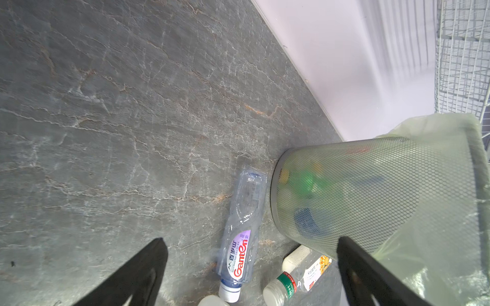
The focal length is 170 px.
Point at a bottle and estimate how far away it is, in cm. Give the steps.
Position in the image: (240, 236)
Opposite edges: (224, 232), (258, 239)
Apparent size = √((258 − 224)² + (239 − 232)²) = 35 px
Physical size ≈ 5.5 cm
Distance = focal length × physical size / apparent size = 170 × 5.5 / 35 = 26.7 cm
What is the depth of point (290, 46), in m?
0.444
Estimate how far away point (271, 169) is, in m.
0.387
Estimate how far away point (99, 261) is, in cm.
18.3
